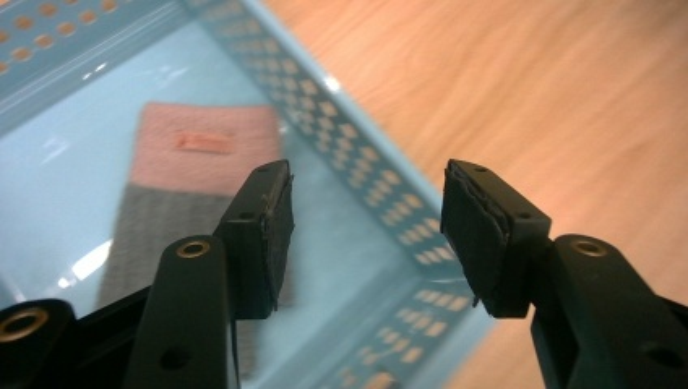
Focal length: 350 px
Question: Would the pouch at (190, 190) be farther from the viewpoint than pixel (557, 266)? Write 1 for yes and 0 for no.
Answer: 1

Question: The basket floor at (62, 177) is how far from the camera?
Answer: 22cm

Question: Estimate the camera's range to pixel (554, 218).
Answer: 24cm

